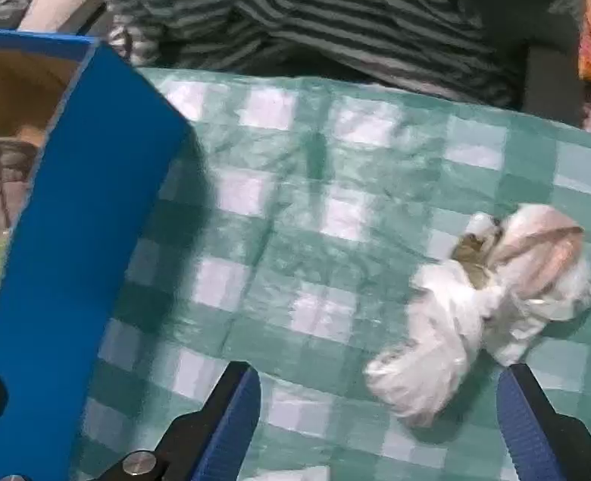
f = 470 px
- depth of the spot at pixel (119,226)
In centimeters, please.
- Roughly 28.9 cm.
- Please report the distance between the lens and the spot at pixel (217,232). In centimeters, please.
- Roughly 29.7 cm.
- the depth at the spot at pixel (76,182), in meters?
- Roughly 0.238 m.
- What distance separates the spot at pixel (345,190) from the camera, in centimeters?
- Roughly 28.1 cm.
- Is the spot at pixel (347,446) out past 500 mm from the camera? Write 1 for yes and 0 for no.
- 0
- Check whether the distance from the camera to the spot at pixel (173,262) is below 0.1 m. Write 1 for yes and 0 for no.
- 0
